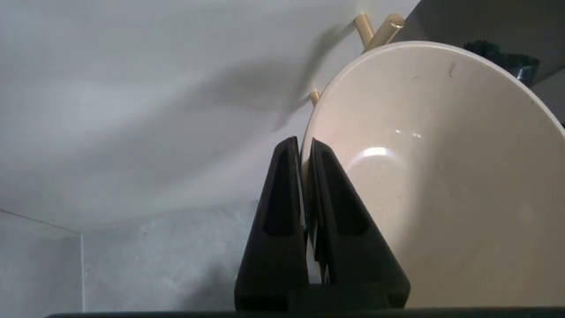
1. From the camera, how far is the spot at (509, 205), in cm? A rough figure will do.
~16cm
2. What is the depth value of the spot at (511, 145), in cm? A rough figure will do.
~16cm
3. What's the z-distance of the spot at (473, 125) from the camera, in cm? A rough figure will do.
~16cm
